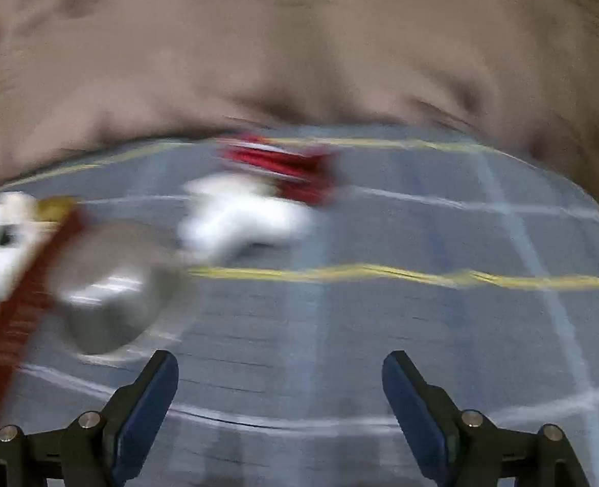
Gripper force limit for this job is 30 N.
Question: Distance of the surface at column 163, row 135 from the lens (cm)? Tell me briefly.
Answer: 42.3 centimeters.

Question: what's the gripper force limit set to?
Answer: The gripper force limit is 30 N.

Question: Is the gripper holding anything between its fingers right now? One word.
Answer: No

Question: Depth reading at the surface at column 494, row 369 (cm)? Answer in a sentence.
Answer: The camera is 16.1 centimeters from the surface at column 494, row 369.

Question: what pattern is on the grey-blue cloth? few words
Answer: yellow and whitish stripes

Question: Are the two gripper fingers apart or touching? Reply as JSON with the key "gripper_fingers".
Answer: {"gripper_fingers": "apart"}

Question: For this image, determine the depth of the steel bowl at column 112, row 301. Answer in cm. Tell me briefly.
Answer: Roughly 17.0 centimeters.

